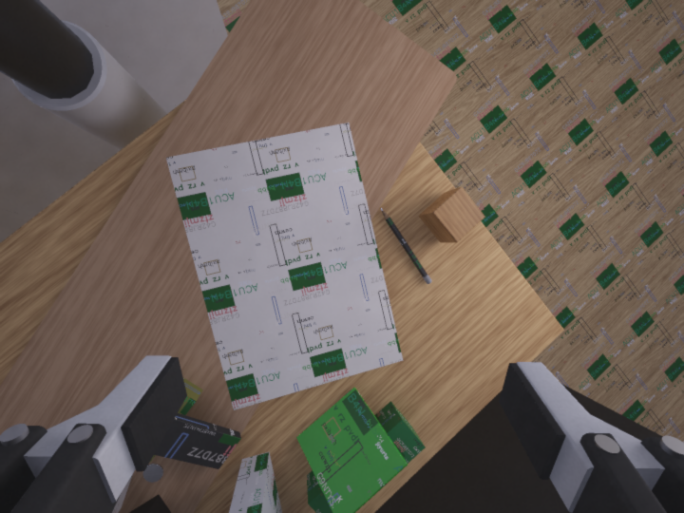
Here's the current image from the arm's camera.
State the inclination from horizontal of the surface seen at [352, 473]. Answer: around 47°
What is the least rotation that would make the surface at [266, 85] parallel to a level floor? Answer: around 0°
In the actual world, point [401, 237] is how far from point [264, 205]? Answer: around 16.7 centimetres
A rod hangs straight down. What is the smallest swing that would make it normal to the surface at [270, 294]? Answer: around 0°
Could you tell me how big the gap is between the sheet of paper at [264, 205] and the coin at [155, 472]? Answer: around 9.9 centimetres
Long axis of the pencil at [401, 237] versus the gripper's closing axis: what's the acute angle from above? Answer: around 55°
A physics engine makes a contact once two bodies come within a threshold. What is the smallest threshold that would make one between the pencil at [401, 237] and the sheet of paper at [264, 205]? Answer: around 1.4 centimetres
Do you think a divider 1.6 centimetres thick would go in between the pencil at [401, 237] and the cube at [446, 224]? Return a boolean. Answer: true
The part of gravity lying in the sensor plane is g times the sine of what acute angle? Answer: around 8°
